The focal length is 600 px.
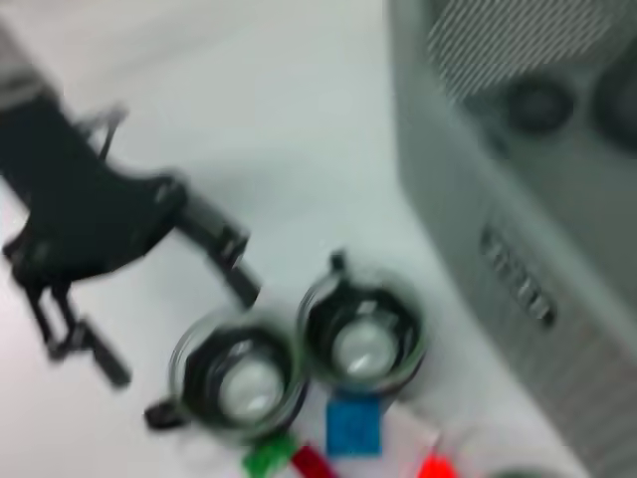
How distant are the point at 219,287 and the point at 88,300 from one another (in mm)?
94

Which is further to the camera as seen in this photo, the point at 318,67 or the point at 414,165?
the point at 318,67

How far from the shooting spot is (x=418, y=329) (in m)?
0.363

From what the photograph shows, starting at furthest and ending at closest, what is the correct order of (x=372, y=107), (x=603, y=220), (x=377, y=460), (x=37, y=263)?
(x=372, y=107) > (x=603, y=220) > (x=377, y=460) > (x=37, y=263)

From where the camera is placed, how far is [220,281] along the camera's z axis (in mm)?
428

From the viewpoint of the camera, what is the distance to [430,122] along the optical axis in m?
0.296

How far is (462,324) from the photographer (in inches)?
15.35

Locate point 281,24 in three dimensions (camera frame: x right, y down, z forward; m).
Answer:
(-0.041, -0.205, 0.570)

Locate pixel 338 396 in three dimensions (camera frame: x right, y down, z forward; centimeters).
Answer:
(0.9, 9.3, 36.4)

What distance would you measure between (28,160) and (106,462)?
0.191m

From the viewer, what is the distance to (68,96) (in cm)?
54.5

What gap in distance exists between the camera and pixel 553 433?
1.147 ft

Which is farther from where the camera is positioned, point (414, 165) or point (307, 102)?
point (307, 102)

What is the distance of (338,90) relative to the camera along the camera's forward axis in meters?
0.518

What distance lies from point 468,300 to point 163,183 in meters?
0.198

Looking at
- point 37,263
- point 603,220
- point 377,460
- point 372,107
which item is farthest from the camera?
point 372,107

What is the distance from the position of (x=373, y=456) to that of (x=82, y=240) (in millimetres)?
201

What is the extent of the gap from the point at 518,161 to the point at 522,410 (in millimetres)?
189

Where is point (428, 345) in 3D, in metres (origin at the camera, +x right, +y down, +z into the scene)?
(0.067, 0.066, 0.388)

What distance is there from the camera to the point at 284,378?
383 millimetres

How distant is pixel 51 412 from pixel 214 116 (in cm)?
26.3

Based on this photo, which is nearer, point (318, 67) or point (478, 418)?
point (478, 418)

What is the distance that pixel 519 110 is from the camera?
467mm
